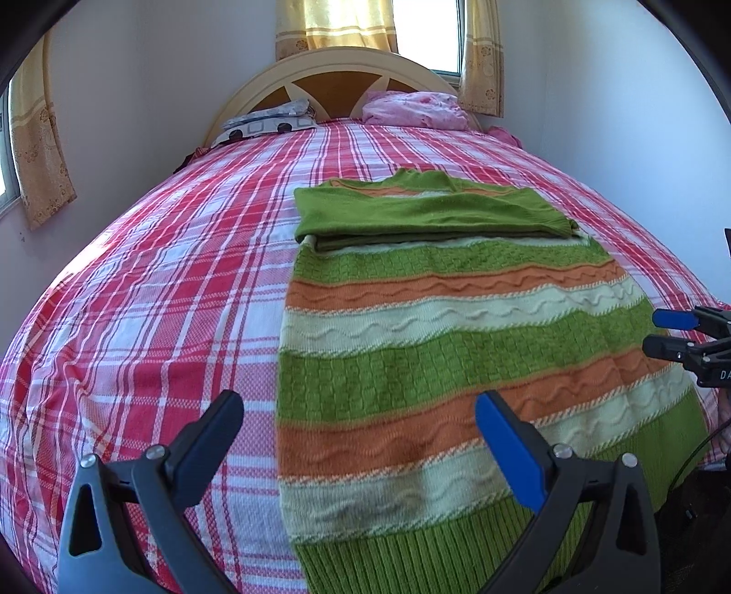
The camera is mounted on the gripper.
In this image, the depth of the red plaid bed at x=151, y=320 is roughly 22cm.
The point at x=497, y=176 appears at a camera distance of 52cm.
From the viewpoint of this photo, the point at x=368, y=255 is 27cm away.
The camera's distance to the point at x=371, y=92 comes out to 134cm.
A string stretched from the point at x=497, y=176 to the red plaid bed at x=151, y=320 would measure 68cm.
In this image, the depth of the point at x=347, y=404 is roughly 16cm.
Ranking the point at x=494, y=244 and the point at x=452, y=119 by depth, the farther comes out as the point at x=452, y=119.
